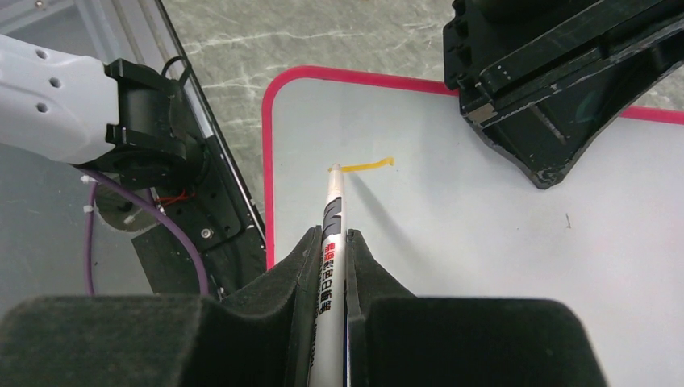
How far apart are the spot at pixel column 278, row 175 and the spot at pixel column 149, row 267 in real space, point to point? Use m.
0.252
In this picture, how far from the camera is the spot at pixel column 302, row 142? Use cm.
19.2
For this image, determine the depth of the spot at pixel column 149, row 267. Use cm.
36.8
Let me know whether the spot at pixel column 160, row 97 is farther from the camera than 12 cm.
Yes.
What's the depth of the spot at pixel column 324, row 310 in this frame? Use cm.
9.9
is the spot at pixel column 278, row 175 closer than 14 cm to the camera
No.
